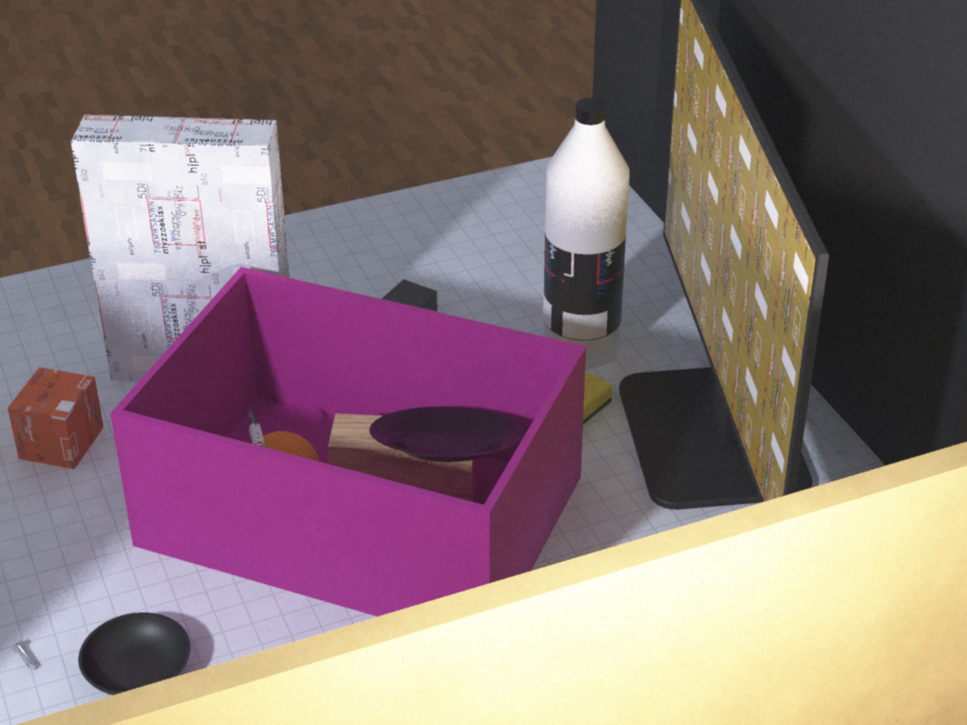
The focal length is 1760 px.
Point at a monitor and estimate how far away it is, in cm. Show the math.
Location: (732, 297)
Endpoints: (710, 505), (741, 79)
Size in pixels = √((741 − 710)² + (505 − 79)²) = 427 px
True size ≈ 43.4 cm
Depth = focal length × true size ÷ size in pixels = 1760 × 43.4 ÷ 427 = 178.9 cm
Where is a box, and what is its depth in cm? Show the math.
Location: (173, 221)
Endpoints: (90, 249), (286, 233)
Size in pixels = √((286 − 90)² + (249 − 233)²) = 197 px
True size ≈ 20.6 cm
Depth = focal length × true size ÷ size in pixels = 1760 × 20.6 ÷ 197 = 184.0 cm
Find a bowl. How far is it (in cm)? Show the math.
Location: (134, 652)
Endpoints: (79, 666), (187, 634)
Size in pixels = √((187 − 79)² + (666 − 634)²) = 113 px
True size ≈ 10.0 cm
Depth = focal length × true size ÷ size in pixels = 1760 × 10.0 ÷ 113 = 155.8 cm
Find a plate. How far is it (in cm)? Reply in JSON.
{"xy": [446, 432], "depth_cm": 174.6}
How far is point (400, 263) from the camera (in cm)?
213.6
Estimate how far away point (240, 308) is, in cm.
183.2
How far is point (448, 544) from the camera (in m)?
1.570
